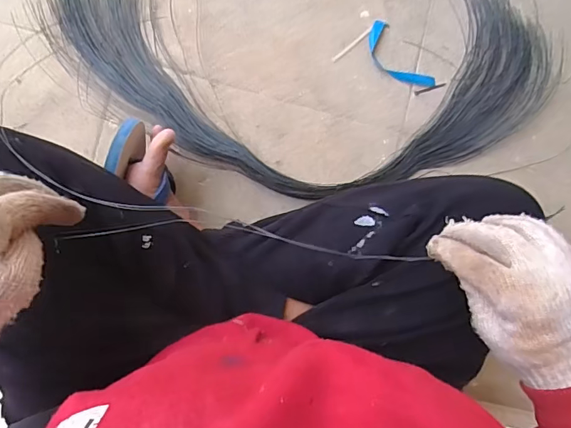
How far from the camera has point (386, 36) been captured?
0.667m

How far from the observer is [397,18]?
0.666m

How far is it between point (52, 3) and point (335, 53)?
1.200 feet

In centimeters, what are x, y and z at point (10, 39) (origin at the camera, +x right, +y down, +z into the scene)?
(-34.2, -21.4, 58.8)

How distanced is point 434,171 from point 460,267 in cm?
36.6

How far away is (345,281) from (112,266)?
23.6 centimetres

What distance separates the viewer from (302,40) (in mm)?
654

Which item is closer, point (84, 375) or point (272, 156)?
point (84, 375)

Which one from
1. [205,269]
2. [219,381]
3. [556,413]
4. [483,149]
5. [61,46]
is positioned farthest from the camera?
[483,149]

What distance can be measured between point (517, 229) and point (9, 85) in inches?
23.52

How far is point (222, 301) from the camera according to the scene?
0.477 metres

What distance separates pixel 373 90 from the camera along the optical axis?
0.662 metres

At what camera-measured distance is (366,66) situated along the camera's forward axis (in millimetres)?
661

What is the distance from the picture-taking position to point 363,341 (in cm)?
46.2

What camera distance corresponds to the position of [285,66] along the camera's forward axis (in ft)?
2.118

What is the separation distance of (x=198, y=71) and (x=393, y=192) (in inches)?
12.70

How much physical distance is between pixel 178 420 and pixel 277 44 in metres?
0.554

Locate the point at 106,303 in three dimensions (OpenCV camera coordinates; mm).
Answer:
(-165, 83, 414)

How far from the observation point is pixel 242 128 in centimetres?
63.0

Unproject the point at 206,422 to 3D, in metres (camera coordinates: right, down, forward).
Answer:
(-0.035, 0.093, 0.197)

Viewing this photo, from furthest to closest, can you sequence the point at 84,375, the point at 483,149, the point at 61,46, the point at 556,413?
1. the point at 483,149
2. the point at 61,46
3. the point at 84,375
4. the point at 556,413

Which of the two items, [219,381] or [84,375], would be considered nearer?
[219,381]
